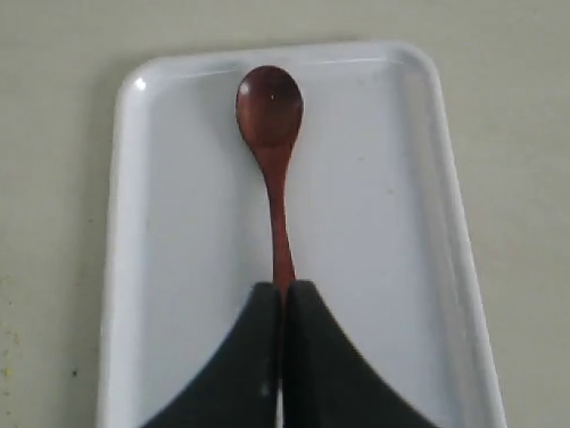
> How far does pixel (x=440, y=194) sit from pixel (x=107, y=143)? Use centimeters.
20.4 centimeters.
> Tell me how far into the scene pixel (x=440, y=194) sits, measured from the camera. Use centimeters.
31.9 centimeters.
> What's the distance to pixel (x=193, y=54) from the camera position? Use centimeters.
35.8 centimeters.
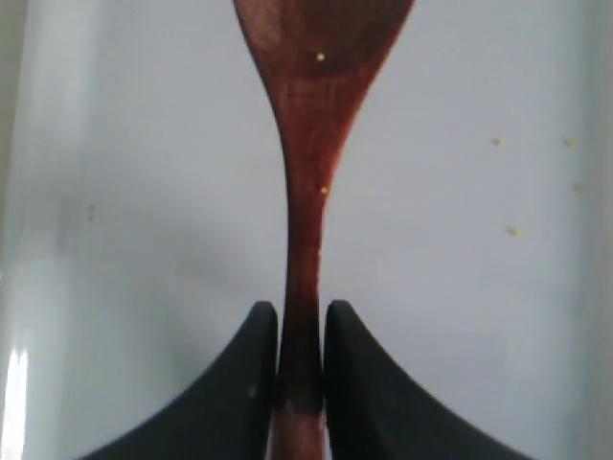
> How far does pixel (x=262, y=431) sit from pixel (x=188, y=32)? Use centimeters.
12.4 centimeters.
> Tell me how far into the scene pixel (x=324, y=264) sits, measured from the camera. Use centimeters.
14.6 centimeters.
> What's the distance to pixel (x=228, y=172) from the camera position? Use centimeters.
15.1 centimeters.
